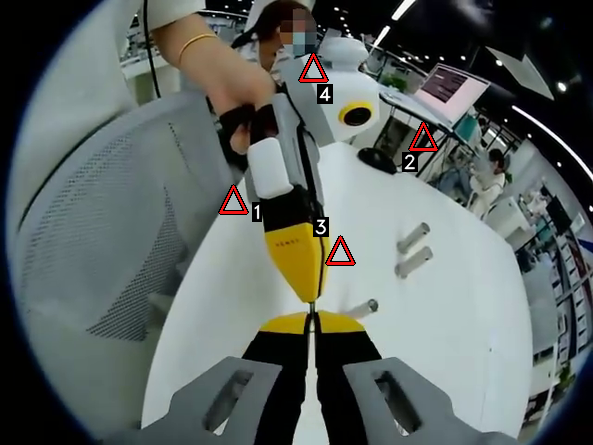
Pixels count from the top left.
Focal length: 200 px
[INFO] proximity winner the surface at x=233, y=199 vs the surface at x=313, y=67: the surface at x=313, y=67
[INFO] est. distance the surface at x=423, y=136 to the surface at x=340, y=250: 709 mm
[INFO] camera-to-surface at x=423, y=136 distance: 650 mm
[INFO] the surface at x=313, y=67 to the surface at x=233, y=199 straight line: 213 mm
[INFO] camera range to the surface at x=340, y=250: 269 mm
